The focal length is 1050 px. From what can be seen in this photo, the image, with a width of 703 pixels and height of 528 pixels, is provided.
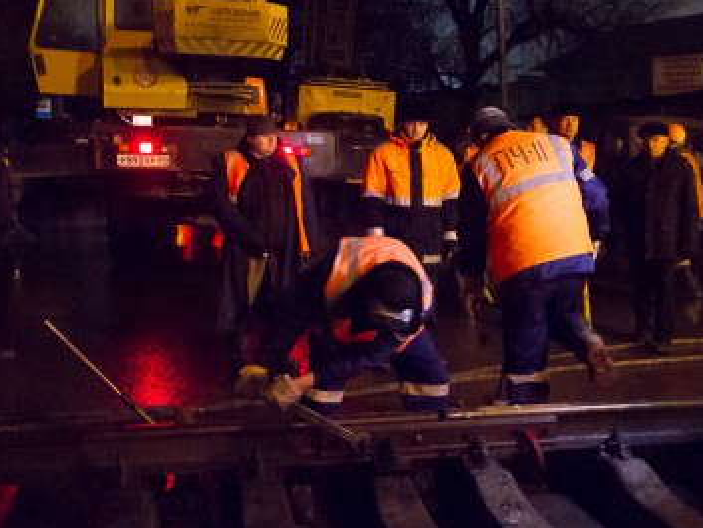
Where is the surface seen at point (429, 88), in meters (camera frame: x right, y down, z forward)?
(3.06, -6.90, 41.28)

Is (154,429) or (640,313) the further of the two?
(640,313)

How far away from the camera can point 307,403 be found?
5048 mm

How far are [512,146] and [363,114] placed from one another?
10.5 meters

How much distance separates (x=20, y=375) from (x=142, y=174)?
144 inches

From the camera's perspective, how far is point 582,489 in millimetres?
5333

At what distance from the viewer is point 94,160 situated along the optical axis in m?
10.7

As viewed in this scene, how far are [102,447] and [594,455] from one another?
2398 millimetres

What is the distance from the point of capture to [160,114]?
13.0m

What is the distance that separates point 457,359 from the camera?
7.77m

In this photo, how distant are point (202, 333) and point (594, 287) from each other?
449 cm

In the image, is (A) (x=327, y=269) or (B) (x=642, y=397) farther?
(B) (x=642, y=397)

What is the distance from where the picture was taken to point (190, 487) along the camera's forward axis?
5.02 meters

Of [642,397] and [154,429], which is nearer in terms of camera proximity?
[154,429]

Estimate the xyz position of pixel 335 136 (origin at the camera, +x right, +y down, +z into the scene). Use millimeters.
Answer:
(-167, -1359, 11238)

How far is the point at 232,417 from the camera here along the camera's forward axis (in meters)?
6.00

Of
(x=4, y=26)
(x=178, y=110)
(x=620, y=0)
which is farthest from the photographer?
(x=620, y=0)

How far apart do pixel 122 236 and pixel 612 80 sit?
40.7 metres

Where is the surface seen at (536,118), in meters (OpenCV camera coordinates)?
(1.77, -1.39, 9.98)

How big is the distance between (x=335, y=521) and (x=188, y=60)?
30.4ft

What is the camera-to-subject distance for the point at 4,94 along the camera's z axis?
27898mm

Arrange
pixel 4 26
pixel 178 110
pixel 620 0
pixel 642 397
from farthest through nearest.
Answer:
pixel 620 0, pixel 4 26, pixel 178 110, pixel 642 397

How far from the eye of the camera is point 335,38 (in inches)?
687
